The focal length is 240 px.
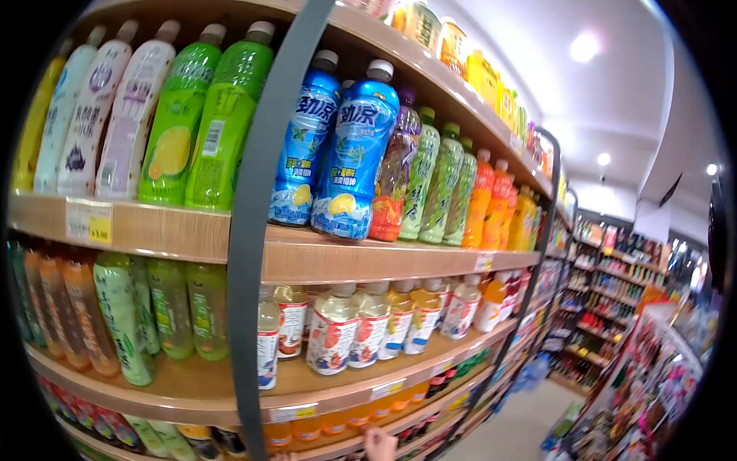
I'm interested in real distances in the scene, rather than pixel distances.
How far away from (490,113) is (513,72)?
1.326m

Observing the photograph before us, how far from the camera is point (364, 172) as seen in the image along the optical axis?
0.759 ft

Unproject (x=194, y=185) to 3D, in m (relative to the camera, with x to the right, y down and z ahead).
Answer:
(-0.153, -0.045, 0.166)

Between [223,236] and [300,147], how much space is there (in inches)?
4.55

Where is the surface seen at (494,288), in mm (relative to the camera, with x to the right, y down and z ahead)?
(366, 152, 597)

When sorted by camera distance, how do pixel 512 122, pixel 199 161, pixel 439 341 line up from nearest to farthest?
pixel 199 161 → pixel 512 122 → pixel 439 341

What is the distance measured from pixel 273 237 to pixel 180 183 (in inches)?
4.46

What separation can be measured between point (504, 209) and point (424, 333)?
1.070ft

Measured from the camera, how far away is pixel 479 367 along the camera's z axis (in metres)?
0.739

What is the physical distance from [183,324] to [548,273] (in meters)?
1.511

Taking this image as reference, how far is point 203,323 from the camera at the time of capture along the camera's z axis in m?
0.261

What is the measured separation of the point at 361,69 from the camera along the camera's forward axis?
24.3 centimetres

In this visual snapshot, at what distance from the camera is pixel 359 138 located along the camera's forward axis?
0.222 m

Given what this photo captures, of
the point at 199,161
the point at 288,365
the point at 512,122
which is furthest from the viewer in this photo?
the point at 512,122

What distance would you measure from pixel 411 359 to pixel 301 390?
25.9 centimetres

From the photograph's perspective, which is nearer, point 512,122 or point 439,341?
point 512,122

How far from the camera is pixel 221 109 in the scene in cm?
15.7

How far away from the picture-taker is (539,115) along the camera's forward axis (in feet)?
4.449

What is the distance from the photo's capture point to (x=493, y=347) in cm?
81.9

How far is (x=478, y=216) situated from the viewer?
44.9cm

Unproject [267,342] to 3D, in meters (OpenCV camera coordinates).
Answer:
(-0.122, 0.131, 0.251)
